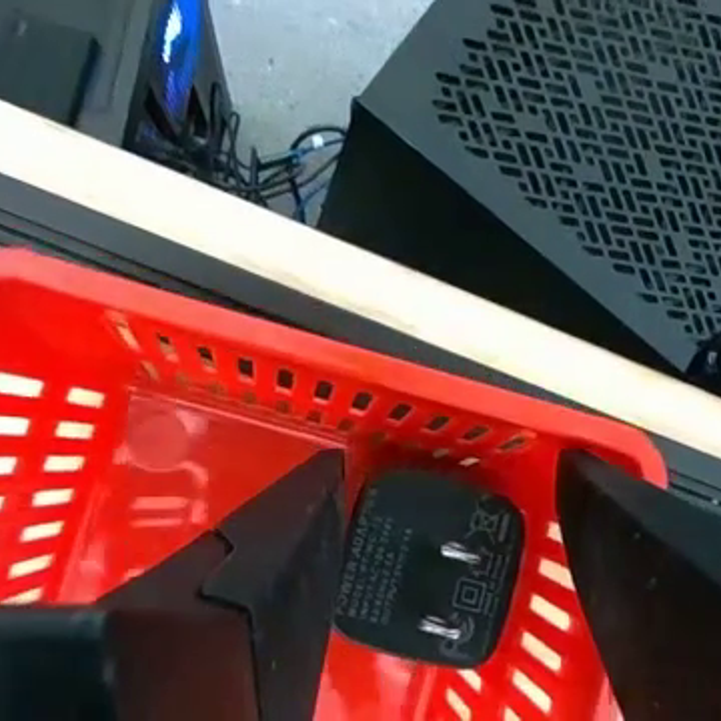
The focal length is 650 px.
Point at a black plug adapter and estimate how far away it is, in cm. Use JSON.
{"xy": [425, 565], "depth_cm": 11.7}
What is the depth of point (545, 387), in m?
0.15
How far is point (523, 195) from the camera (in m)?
0.43
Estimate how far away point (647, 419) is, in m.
0.15
